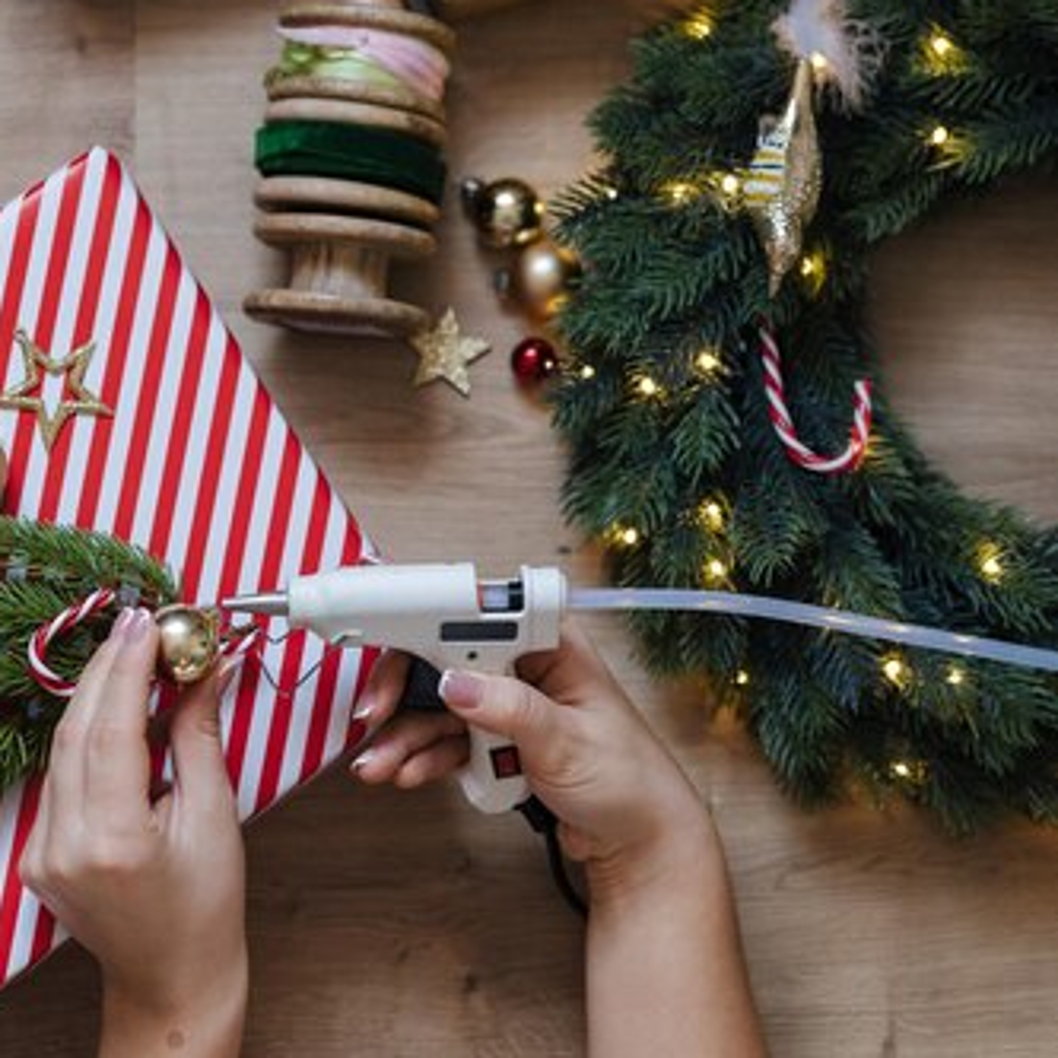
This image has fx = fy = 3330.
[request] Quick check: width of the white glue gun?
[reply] 0.11 meters
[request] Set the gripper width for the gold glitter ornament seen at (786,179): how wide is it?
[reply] 0.03 meters
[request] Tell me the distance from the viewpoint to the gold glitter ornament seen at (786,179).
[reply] 1.37 meters
